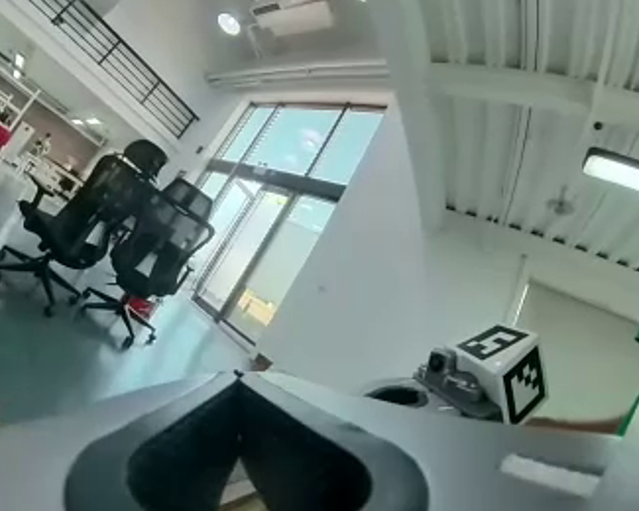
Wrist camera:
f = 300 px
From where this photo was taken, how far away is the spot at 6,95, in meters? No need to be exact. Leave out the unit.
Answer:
3.31
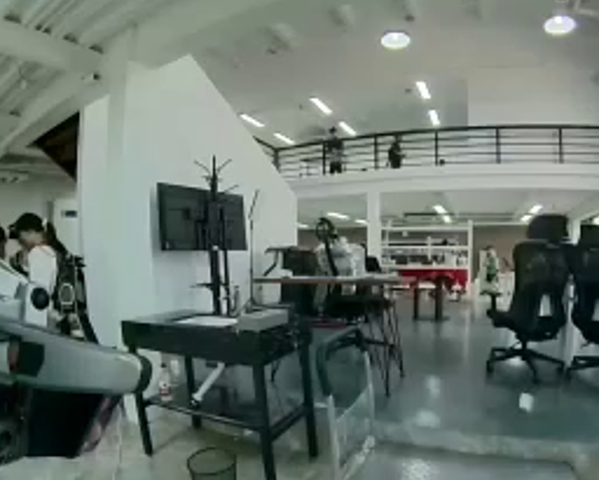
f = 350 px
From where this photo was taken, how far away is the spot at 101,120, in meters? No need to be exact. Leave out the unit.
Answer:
3.09
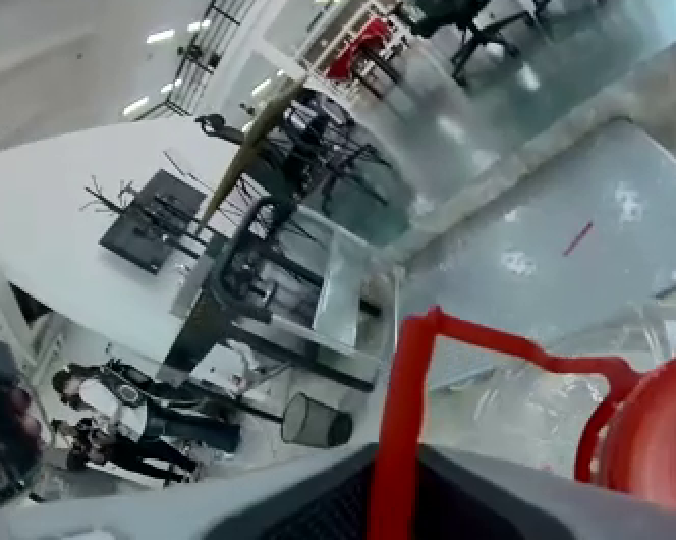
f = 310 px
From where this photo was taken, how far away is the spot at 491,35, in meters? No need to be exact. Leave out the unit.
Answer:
1.43
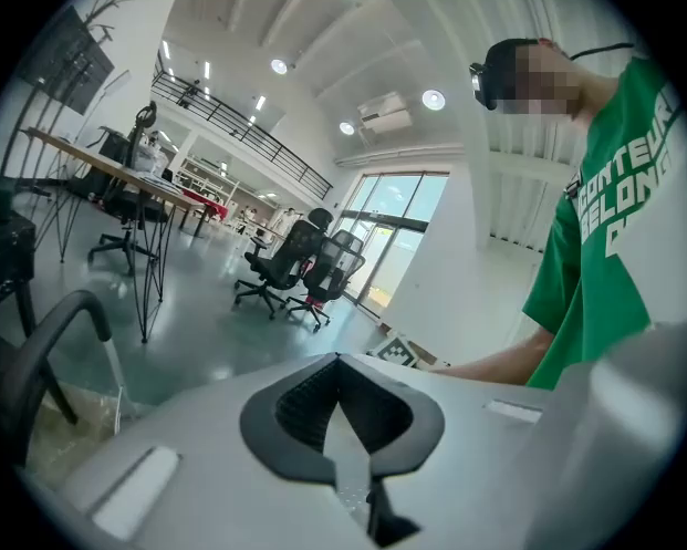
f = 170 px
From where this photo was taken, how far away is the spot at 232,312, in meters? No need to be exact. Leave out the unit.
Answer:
1.28
